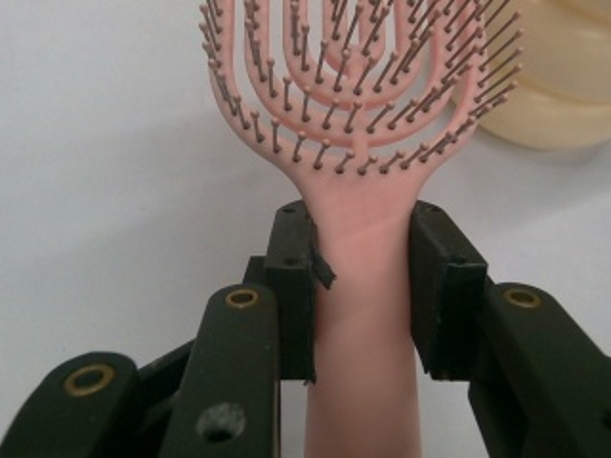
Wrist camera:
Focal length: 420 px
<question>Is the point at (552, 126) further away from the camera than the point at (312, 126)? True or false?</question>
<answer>True</answer>
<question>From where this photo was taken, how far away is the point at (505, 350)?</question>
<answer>6.2 centimetres</answer>
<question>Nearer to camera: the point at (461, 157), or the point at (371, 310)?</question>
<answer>The point at (371, 310)</answer>
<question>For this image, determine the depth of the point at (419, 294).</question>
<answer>8.5 centimetres</answer>
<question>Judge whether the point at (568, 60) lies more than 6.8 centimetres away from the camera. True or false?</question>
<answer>True</answer>
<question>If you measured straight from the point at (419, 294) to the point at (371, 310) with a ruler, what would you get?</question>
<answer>1.0 centimetres</answer>
